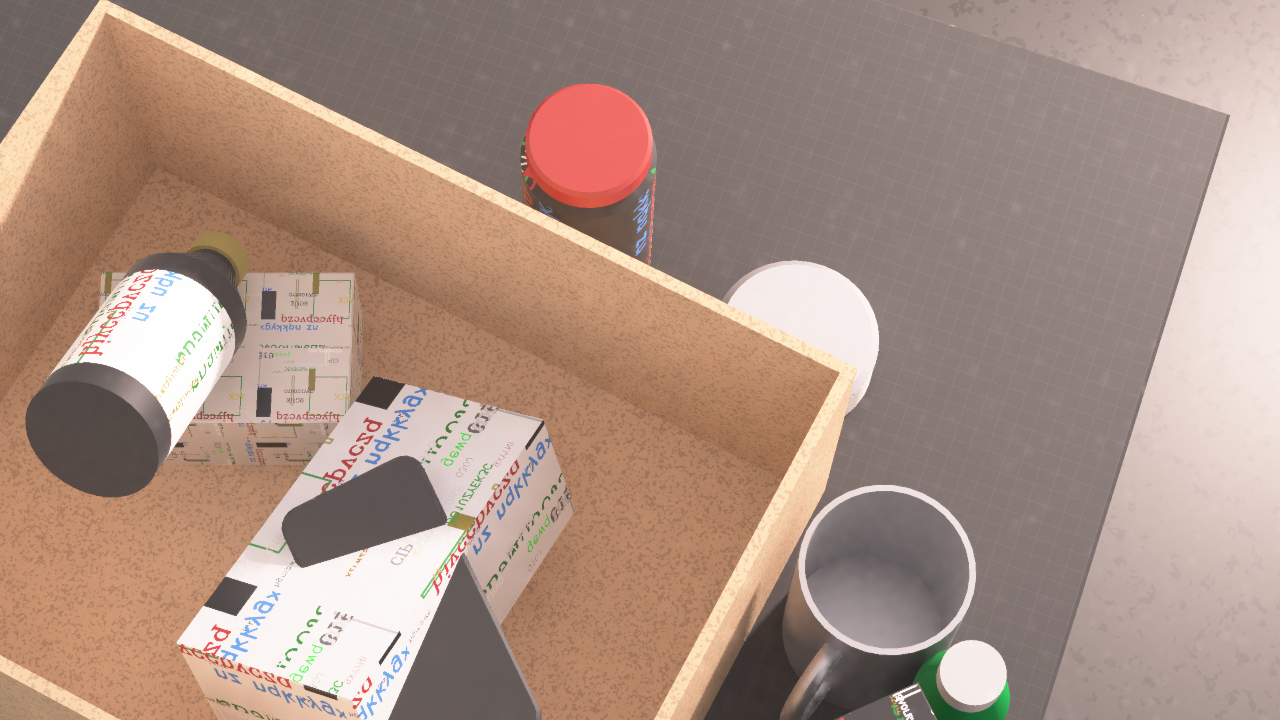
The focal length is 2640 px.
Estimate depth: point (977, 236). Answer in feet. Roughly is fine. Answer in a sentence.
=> I'd say 5 ft.
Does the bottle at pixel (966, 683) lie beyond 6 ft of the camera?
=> no
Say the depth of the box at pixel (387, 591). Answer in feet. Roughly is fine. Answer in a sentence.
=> The depth is 4 ft.
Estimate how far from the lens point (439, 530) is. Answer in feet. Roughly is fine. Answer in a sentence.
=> Its depth is about 4 ft.
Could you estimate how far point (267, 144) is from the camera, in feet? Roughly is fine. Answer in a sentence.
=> Point (267, 144) sits about 4 ft away.
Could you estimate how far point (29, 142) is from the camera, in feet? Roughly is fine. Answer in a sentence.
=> It's about 4 ft away.
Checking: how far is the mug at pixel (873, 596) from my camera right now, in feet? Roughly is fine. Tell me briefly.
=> 4 ft, roughly.
